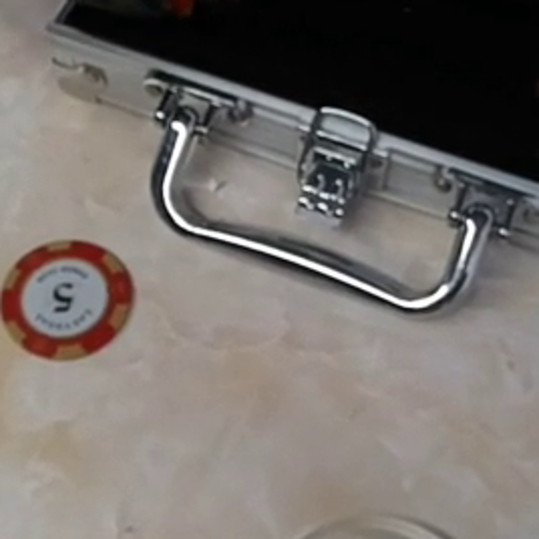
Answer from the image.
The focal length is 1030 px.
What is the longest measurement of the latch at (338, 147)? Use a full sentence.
At its longest, the latch at (338, 147) measures roughly 33 mm.
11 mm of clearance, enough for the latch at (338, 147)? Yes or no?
no
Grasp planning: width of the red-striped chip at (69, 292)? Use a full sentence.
The real-world width of the red-striped chip at (69, 292) is close to 41 mm.
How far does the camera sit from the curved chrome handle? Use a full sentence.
From where the picture was taken, the curved chrome handle is about 295 mm away.
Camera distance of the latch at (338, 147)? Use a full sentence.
The latch at (338, 147) lies at roughly 303 mm from the camera.
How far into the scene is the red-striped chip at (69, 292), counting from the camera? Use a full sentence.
Relative to the camera, the red-striped chip at (69, 292) sits at a depth of 312 mm.
